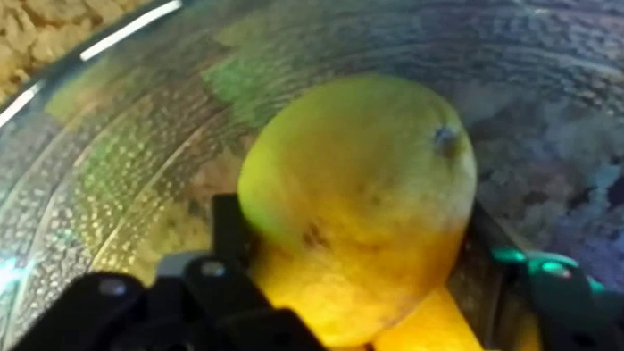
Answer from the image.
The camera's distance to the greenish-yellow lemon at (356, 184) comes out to 15 centimeters.
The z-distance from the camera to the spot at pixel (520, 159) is 22 centimeters.
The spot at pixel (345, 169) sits 15 centimeters from the camera.
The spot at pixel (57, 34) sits 20 centimeters from the camera.
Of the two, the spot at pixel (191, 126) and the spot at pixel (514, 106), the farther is the spot at pixel (514, 106).
